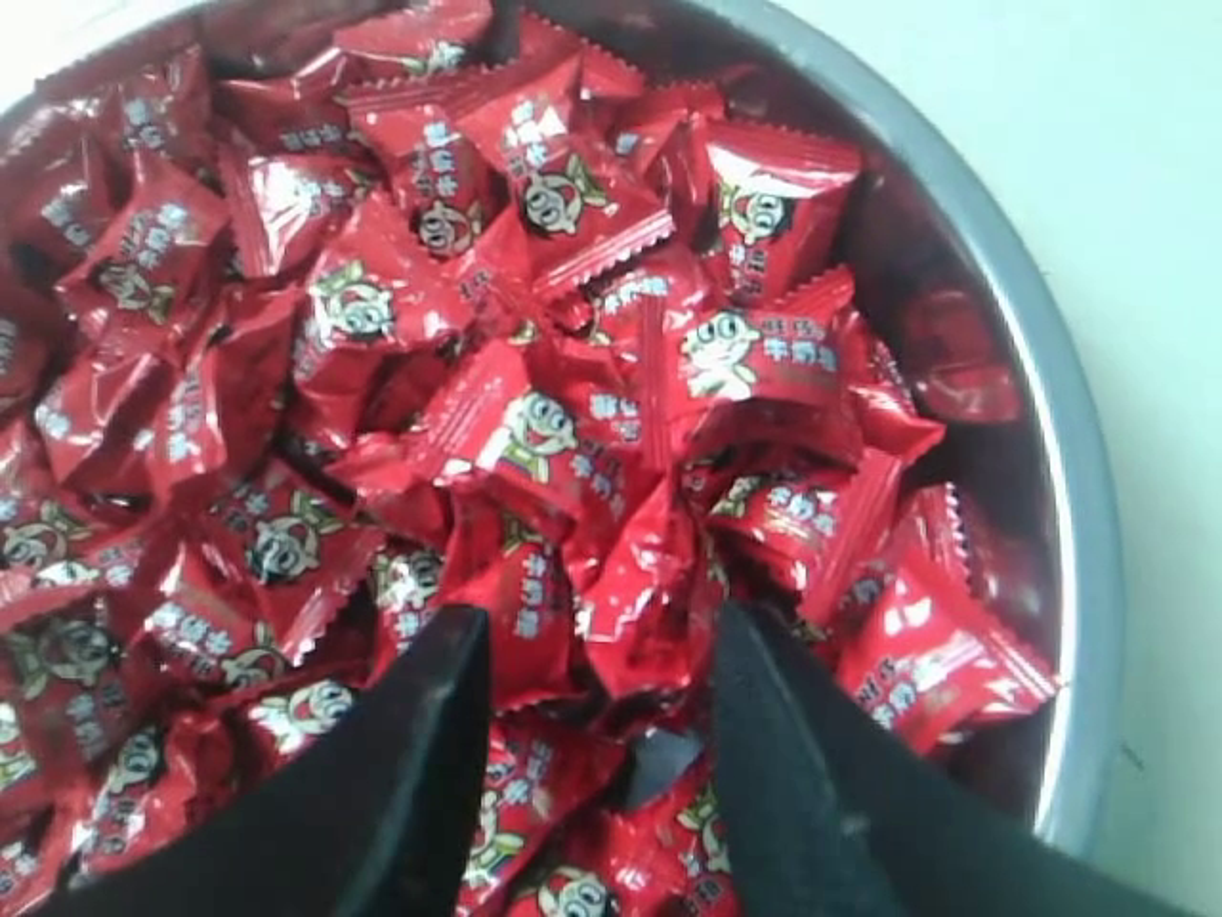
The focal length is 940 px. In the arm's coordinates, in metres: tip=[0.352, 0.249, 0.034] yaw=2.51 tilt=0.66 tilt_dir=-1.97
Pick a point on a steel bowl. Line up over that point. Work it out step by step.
Steel bowl: at (927, 239)
Where the gripper would land: (619, 670)
Offset right in the image ~ 0.050 m
Offset up in the image ~ 0.071 m
Image right, in the arm's axes = (cos(yaw), sin(yaw)) = (cos(2.51), sin(2.51)) = (-0.807, 0.590)
Image up, in the arm's axes = (-sin(yaw), cos(yaw)) = (-0.590, -0.807)
Move = offset right * image right + offset up * image up = 0.050 * (-0.807, 0.590) + 0.071 * (-0.590, -0.807) = (-0.082, -0.028) m
Goal = tip + move = (0.352, 0.249) + (-0.082, -0.028) = (0.270, 0.221) m
Distance to move = sqrt((-0.082)**2 + (-0.028)**2) = 0.087 m
Already lined up (within 0.02 m)? 0.087 >= 0.02, so no
